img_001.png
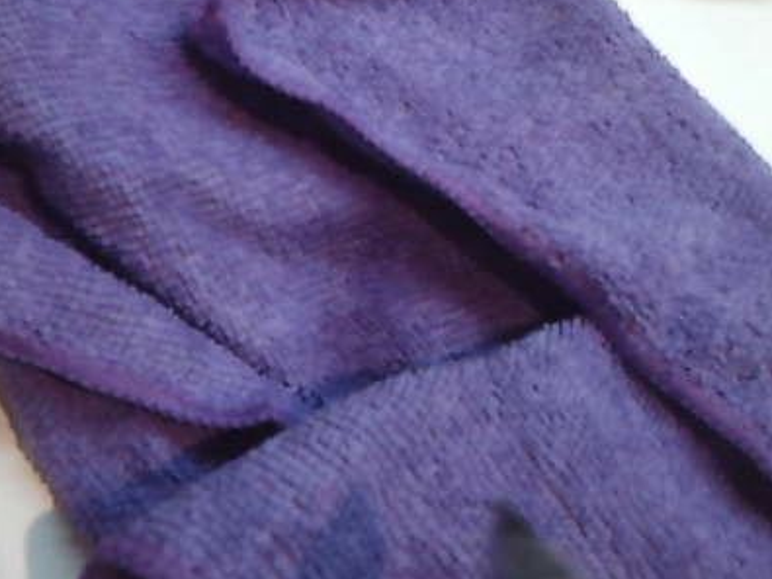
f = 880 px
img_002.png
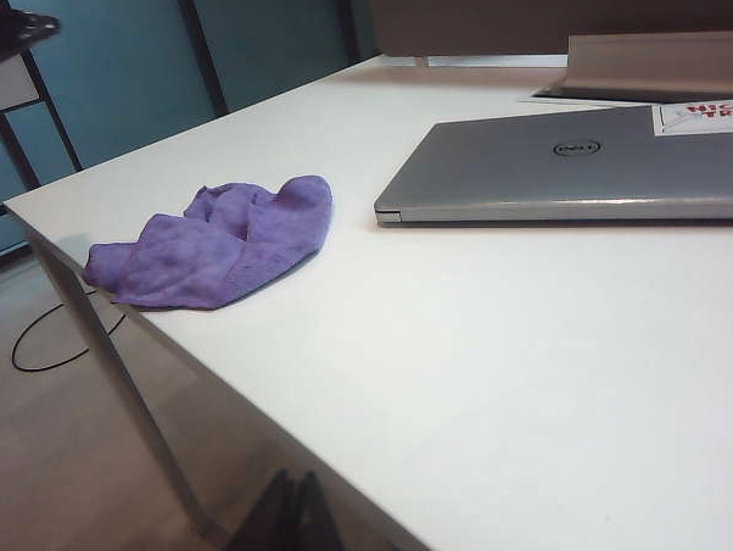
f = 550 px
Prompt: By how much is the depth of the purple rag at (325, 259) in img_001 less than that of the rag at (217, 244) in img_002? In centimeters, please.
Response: 31.2

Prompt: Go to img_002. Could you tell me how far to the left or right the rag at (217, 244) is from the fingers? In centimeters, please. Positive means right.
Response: -11.4

